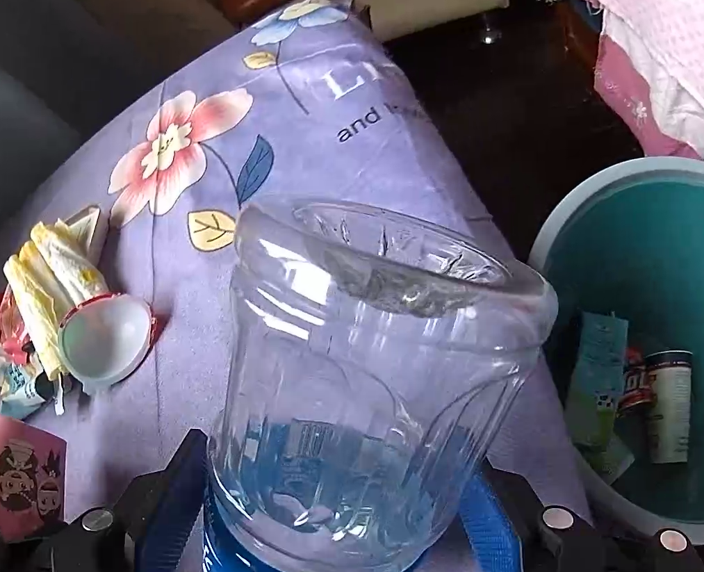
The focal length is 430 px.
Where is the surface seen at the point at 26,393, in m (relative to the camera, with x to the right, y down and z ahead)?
(-0.228, 0.070, 0.229)

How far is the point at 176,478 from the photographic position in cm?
8.6

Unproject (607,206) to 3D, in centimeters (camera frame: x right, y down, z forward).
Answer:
(16.8, -5.6, 24.4)

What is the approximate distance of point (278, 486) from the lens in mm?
83

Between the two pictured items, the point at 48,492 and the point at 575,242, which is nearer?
the point at 48,492

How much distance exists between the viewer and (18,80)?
43.2 centimetres

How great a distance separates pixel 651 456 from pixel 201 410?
0.405 meters

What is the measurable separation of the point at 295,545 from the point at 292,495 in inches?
0.52

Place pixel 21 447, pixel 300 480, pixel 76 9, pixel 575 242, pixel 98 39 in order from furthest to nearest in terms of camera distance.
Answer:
pixel 98 39 > pixel 76 9 > pixel 575 242 > pixel 21 447 > pixel 300 480

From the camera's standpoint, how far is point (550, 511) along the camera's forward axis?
7.5 cm

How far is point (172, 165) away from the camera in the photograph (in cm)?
32.3

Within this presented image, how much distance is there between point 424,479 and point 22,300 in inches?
12.21

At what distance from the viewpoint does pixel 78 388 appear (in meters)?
0.255

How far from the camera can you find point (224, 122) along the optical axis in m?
0.321

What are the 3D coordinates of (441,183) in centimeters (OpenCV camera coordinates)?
(4.6, -5.3, 21.2)

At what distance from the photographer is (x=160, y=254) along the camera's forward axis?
0.275m

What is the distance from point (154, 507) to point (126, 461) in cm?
17.2

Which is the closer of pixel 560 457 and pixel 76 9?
pixel 560 457

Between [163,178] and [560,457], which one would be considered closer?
[560,457]

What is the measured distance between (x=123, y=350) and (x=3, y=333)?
135 mm

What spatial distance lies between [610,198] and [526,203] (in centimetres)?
56.8

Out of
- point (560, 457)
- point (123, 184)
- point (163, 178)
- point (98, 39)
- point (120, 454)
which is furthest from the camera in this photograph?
point (98, 39)

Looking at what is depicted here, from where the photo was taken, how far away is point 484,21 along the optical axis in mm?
957
